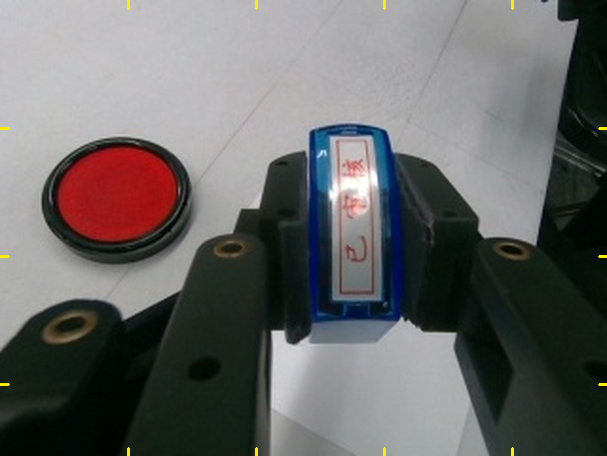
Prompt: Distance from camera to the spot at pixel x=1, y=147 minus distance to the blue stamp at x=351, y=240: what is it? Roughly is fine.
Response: The spot at pixel x=1, y=147 sits deeper in the scene than the blue stamp at x=351, y=240, by 5 inches.

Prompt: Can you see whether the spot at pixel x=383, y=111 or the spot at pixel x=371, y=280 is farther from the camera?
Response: Depth comparison of the spot at pixel x=383, y=111 and the spot at pixel x=371, y=280: the farther is the spot at pixel x=383, y=111.

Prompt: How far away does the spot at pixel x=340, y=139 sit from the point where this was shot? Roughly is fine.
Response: The spot at pixel x=340, y=139 sits 4 inches from the camera.

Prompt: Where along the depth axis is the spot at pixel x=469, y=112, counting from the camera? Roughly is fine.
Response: From where the picture was taken, the spot at pixel x=469, y=112 is about 12 inches away.

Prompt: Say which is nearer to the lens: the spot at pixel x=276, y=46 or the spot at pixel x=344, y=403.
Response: Looking at the spot at pixel x=276, y=46 and the spot at pixel x=344, y=403, the camera sits closer to the spot at pixel x=344, y=403.

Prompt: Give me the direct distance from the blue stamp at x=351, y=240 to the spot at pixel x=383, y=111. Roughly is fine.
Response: The direct distance between the blue stamp at x=351, y=240 and the spot at pixel x=383, y=111 works out to 8 inches.

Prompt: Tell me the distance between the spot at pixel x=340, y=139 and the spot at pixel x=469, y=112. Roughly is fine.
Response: The spot at pixel x=340, y=139 and the spot at pixel x=469, y=112 sit about 9 inches from each other.

